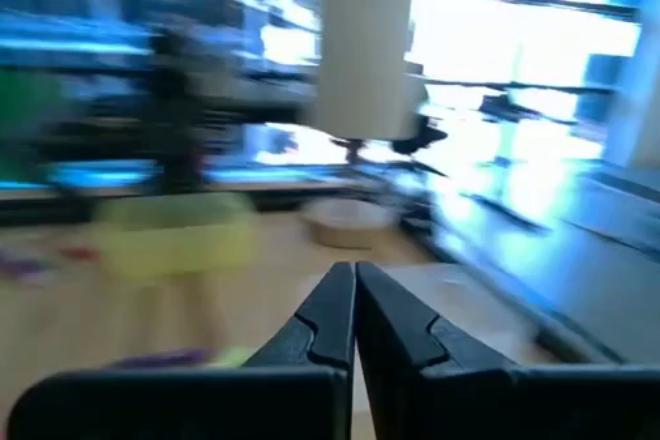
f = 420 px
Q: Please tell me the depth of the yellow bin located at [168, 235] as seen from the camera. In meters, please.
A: 0.521 m.
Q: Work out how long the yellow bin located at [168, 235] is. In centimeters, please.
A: 19.2 cm.
